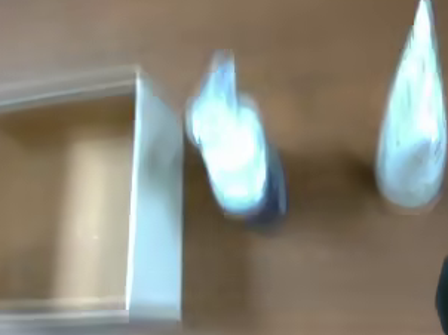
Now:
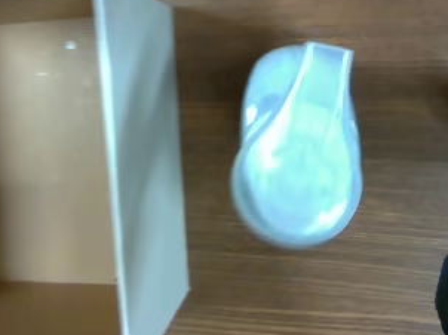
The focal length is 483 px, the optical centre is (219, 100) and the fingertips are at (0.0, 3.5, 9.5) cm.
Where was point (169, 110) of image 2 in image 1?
[177, 183]
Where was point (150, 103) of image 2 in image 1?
[164, 165]
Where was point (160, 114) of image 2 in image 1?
[170, 177]
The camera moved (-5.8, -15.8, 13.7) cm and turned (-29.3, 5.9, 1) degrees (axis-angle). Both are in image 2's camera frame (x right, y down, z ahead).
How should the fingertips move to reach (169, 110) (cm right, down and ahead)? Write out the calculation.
Same point in image 1: (177, 183)
Lens distortion: small
Corrected for the turn = (177, 183) rotated by (29.3, -5.9, -1) degrees = (121, -71)
Parallax in y = -71 - 110 = -181 px
Pixels from centre = -71 - 100 = -171 px
Depth = (focal length * move down - pixels from centre * move ahead) / parallax = (483 * (-15.8) - (-171) * 13.7) / (-181) = (-7631.4 - (-2342.7)) / (-181) = -5288.7 / (-181) = 29.2 cm
Right of the camera = (x - centre x) * depth / focal length = (169 - 219) * 29.2 / 483 = -3.0 cm
Down from the camera = (y - centre y) * depth / focal length = (110 - 100) * 29.2 / 483 = 0.6 cm
From the fingertips = (right, down, depth) - fingertips = (-3.0, 0.6, 29.2) - (0.0, 3.5, 9.5) = (-3.0, -2.9, 19.7) cm
Is that point where the fingertips would close? no
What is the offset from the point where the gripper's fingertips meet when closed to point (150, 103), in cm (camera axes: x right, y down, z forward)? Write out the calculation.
Same point in image 1: (164, 165)
Lens distortion: small
Corrected for the turn = (164, 165) rotated by (29.3, -5.9, -1) degrees = (105, -91)
Parallax in y = -91 - 103 = -194 px
Pixels from centre = -91 - 100 = -191 px
Depth = (focal length * move down - pixels from centre * move ahead) / parallax = (483 * (-15.8) - (-191) * 13.7) / (-194) = (-7631.4 - (-2616.7)) / (-194) = -5014.7 / (-194) = 25.8 cm
Right of the camera = (x - centre x) * depth / focal length = (150 - 219) * 25.8 / 483 = -3.7 cm
Down from the camera = (y - centre y) * depth / focal length = (103 - 100) * 25.8 / 483 = 0.2 cm
From the fingertips = (right, down, depth) - fingertips = (-3.7, 0.2, 25.8) - (0.0, 3.5, 9.5) = (-3.7, -3.3, 16.3) cm
Is that point where the fingertips would close? no
